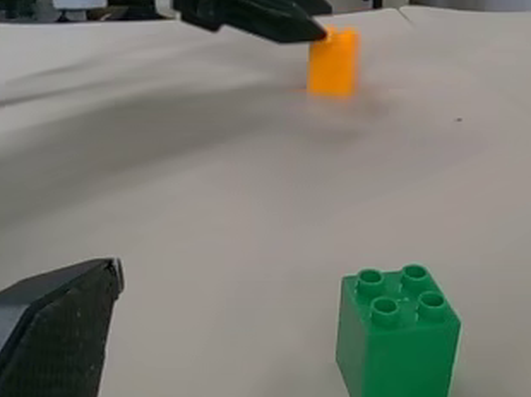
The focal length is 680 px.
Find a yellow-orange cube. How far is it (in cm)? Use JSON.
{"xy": [331, 67], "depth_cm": 47.6}
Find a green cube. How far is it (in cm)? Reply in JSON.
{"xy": [396, 319], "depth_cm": 21.4}
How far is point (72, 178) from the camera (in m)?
0.36
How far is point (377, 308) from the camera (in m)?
0.22
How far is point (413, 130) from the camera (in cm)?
43.9
